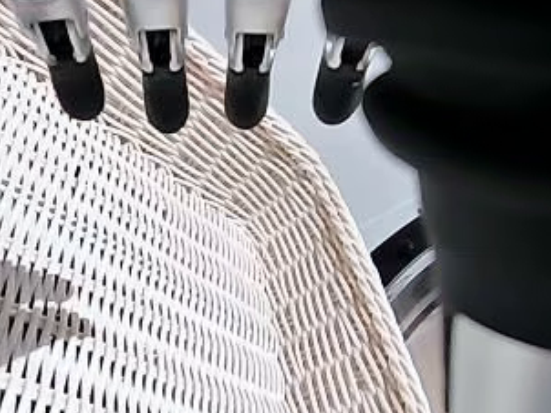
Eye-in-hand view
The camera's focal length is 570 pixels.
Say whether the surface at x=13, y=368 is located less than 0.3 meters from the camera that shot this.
yes
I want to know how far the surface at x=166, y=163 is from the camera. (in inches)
approx. 13 inches
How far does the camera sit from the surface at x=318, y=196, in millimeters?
approx. 360 millimeters
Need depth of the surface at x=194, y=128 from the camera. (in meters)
approx. 0.32 meters
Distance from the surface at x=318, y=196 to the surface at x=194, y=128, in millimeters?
approx. 89 millimeters
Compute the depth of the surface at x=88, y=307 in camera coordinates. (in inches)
approx. 9 inches
